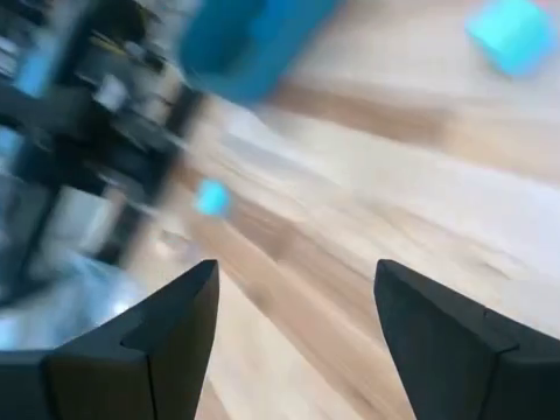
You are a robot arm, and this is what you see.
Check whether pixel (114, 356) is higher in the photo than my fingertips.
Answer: no
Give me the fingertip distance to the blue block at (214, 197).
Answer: approx. 313 millimetres
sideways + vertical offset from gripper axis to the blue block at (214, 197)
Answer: left by 65 millimetres, down by 72 millimetres
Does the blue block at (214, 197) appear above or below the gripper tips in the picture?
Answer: above
